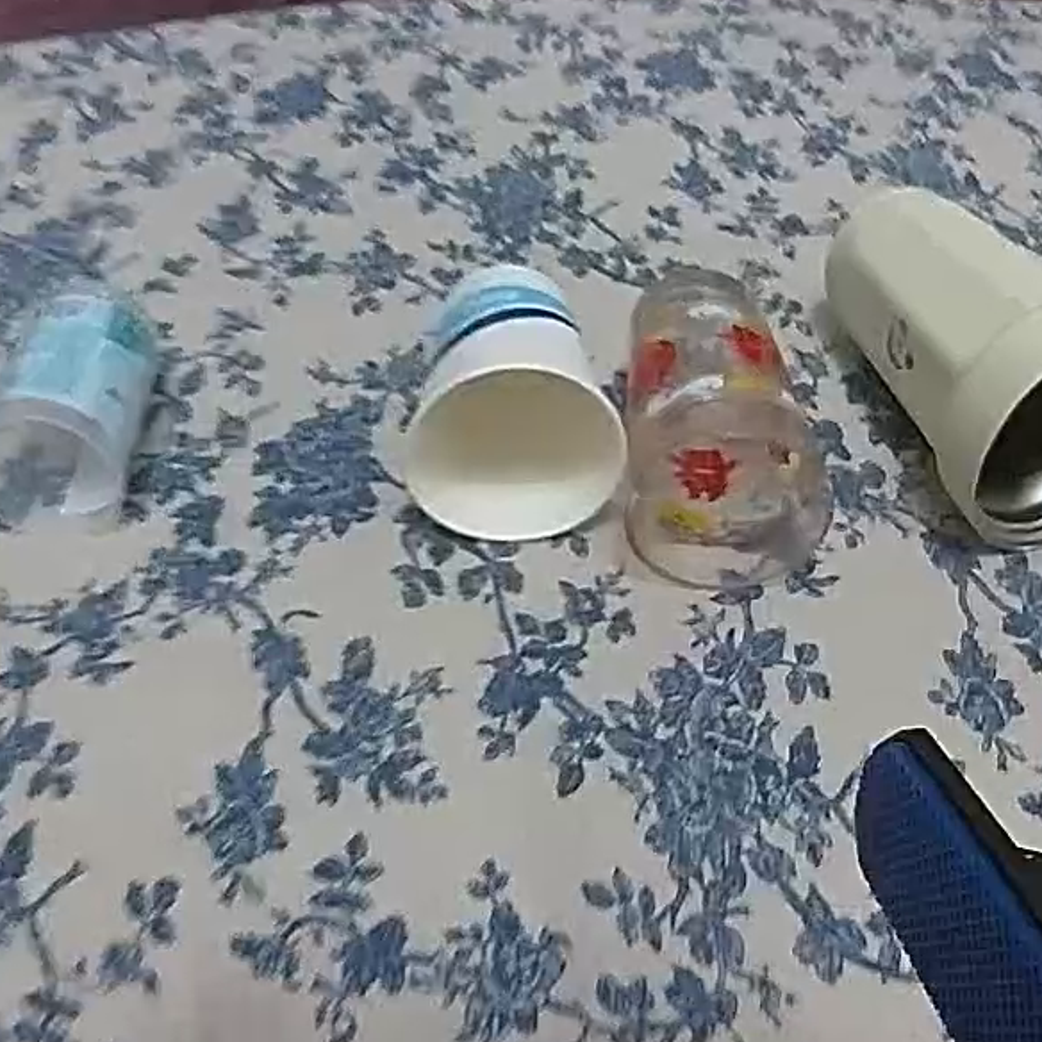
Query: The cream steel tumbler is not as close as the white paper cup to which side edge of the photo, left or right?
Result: left
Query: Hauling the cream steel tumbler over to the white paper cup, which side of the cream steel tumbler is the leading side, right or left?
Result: left
